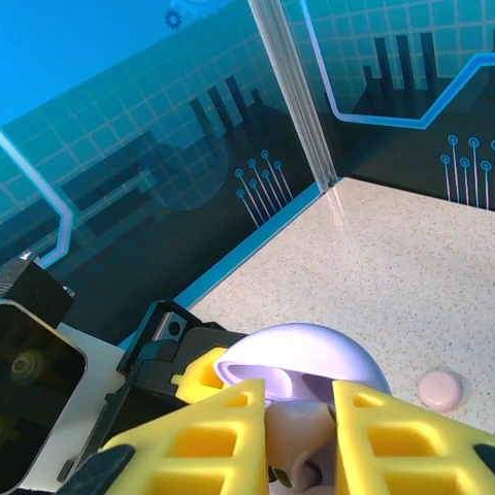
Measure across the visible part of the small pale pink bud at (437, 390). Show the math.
Physical size: about 5.1 cm
Edge pixels: (418, 390), (463, 390)
Size in pixels = 463 - 418 = 45 px
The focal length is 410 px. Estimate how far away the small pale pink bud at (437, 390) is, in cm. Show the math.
Distance from the camera = focal length * physical size / size in pixels = 410 * 5.1 / 45 = 46.5 cm
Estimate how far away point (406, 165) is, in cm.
77.8
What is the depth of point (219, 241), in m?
0.860
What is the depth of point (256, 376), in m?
0.103
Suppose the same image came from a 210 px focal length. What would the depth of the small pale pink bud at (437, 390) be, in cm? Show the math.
Distance from the camera = focal length * physical size / size in pixels = 210 * 5.1 / 45 = 23.8 cm
